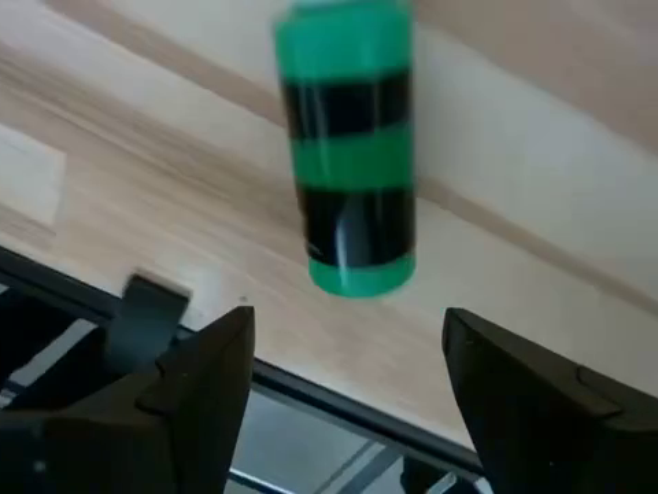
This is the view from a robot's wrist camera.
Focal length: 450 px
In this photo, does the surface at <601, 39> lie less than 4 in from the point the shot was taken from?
No.
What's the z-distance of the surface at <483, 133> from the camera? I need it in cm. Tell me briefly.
The z-distance from the camera to the surface at <483, 133> is 13.9 cm.
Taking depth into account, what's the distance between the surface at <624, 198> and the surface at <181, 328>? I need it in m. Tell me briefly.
The estimated distance from the surface at <181, 328> to the surface at <624, 198> is 0.170 m.
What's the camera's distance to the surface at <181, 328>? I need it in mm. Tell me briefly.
Relative to the camera, the surface at <181, 328> sits at a depth of 187 mm.
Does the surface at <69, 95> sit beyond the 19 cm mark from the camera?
No.
